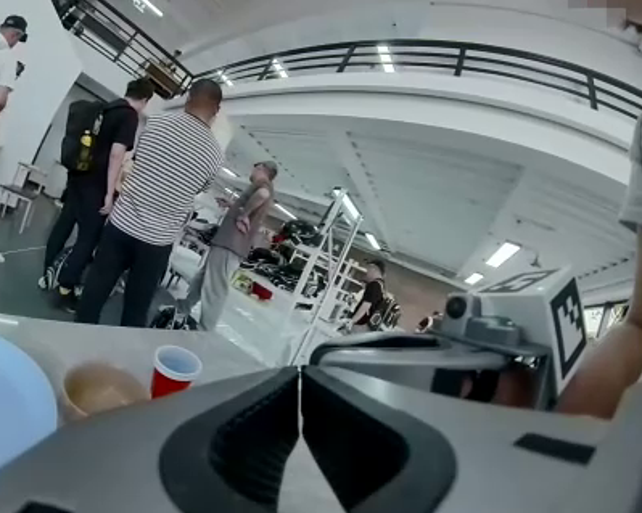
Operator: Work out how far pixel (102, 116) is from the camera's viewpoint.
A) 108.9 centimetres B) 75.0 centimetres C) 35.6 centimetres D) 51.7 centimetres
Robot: A)
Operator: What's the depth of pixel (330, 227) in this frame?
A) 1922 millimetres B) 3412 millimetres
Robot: A)
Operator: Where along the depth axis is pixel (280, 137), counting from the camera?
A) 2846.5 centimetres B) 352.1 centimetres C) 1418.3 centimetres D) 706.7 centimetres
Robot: B)
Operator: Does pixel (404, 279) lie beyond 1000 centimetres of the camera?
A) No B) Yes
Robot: A)
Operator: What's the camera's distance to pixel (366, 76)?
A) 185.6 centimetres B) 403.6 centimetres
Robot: A)
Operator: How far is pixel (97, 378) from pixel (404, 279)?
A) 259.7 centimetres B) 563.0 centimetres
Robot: B)
